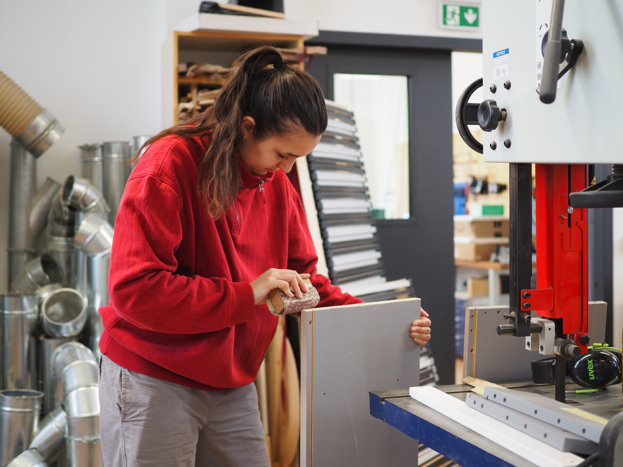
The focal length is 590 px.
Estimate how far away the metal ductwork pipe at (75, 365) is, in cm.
226.2
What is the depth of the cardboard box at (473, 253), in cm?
494.5
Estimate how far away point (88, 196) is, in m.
2.506
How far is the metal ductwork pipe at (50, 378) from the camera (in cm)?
247.9
